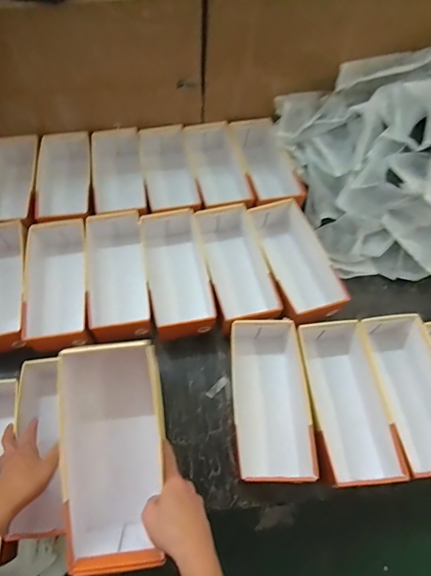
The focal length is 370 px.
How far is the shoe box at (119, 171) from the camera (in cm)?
100.7
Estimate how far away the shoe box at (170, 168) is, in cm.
103.2
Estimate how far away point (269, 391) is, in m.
0.670
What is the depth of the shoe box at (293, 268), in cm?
86.9
